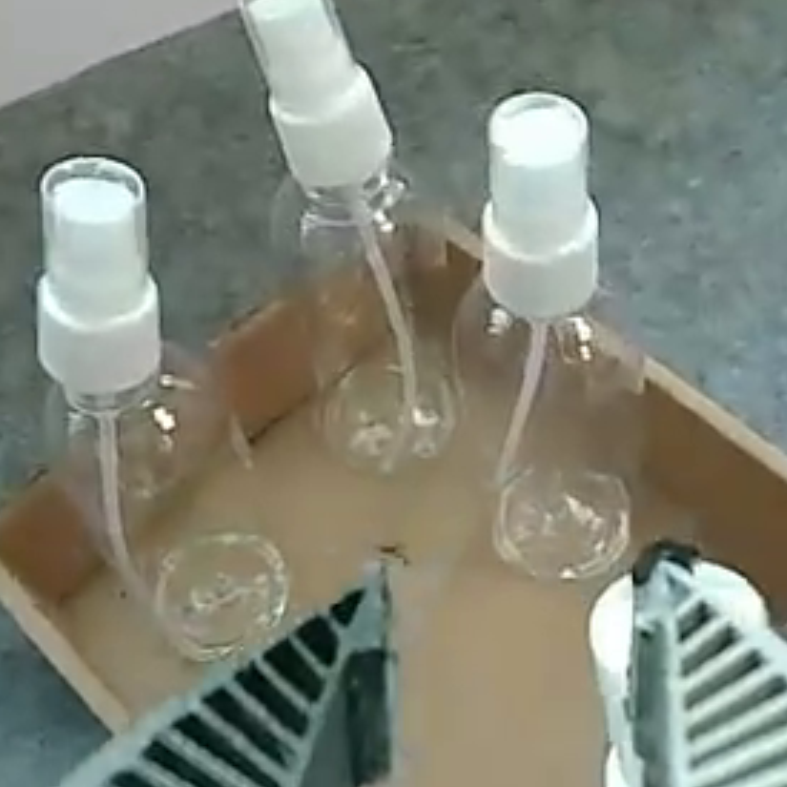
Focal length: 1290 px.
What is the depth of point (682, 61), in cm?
44.4
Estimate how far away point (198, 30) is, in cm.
47.9
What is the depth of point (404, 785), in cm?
31.0
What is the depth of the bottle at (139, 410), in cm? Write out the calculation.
Real size ≈ 3.6 cm
Edges: (53, 445), (213, 382)
Size in pixels = √((213 − 53)² + (445 − 382)²) = 172 px
Depth = focal length × real size / size in pixels = 1290 × 3.6 / 172 = 27.0 cm
